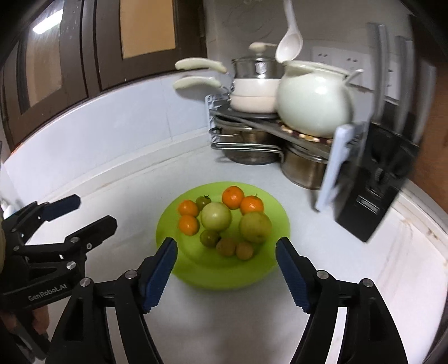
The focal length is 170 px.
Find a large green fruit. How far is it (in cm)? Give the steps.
Location: (255, 225)
Opposite edges: (239, 224), (271, 229)
Span in the image = sqrt((271 - 239)^2 + (229 - 224)^2) = 32 px
Physical span: about 4.7 cm
Depth = focal length * physical span / span in the image = 170 * 4.7 / 32 = 25.0 cm
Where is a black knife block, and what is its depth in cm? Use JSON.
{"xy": [358, 211], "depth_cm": 22.9}
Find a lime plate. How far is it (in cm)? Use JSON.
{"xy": [199, 266], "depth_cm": 22.8}
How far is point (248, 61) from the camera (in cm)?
31.4
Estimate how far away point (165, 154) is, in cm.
49.1
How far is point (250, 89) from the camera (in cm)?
33.9
